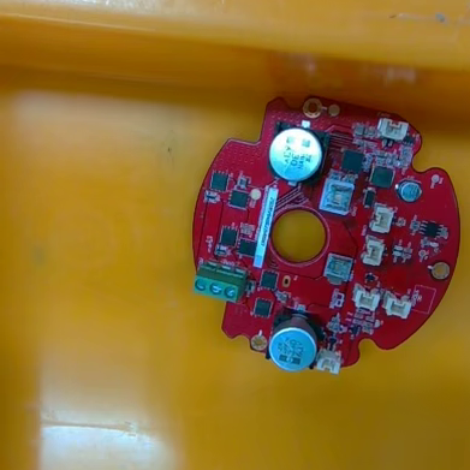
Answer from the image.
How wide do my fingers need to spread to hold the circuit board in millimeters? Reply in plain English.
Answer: Roughly 91 mm.
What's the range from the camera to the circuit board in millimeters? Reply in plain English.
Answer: Looks like 162 mm.
